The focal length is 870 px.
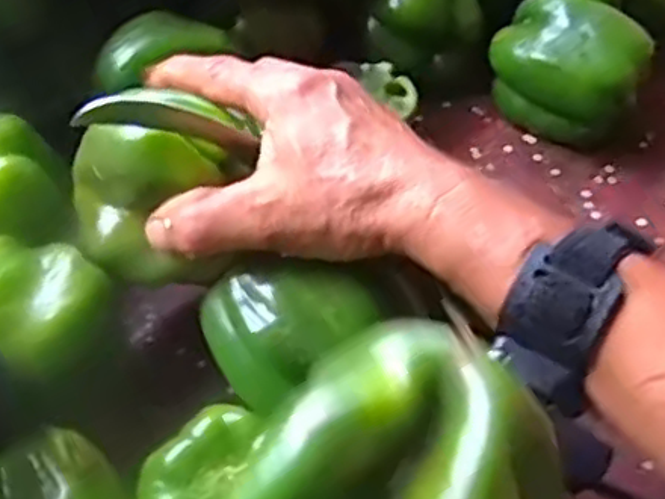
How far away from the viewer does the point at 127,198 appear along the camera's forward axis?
0.39m

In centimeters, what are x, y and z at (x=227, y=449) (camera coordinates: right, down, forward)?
(-4.3, 8.1, 35.0)

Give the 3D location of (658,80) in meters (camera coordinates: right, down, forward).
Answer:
(0.209, -0.109, 0.578)

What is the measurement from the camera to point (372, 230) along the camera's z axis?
35.6 centimetres

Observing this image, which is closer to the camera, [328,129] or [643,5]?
[328,129]

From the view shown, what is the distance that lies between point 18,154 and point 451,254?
0.687 feet

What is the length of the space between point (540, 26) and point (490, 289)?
0.25 m

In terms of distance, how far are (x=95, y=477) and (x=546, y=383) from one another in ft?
0.61

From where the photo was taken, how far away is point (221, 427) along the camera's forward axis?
353 mm

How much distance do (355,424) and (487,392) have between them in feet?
0.13

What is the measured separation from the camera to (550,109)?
0.53 metres

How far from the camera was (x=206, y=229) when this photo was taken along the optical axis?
36.6 centimetres

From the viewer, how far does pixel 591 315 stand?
315 mm

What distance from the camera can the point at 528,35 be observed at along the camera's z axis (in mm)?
535

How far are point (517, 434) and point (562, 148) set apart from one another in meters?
0.32

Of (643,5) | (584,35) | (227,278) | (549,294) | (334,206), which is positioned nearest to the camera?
(549,294)

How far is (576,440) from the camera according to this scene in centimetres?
33.2

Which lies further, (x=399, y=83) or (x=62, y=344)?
(x=399, y=83)

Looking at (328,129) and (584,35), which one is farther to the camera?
(584,35)

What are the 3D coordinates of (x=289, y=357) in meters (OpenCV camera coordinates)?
(-0.019, 0.047, 0.373)

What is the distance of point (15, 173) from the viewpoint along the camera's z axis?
397mm

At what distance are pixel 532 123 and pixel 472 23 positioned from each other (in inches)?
2.89

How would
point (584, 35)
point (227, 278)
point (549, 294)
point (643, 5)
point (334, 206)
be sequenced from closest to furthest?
point (549, 294) → point (334, 206) → point (227, 278) → point (584, 35) → point (643, 5)
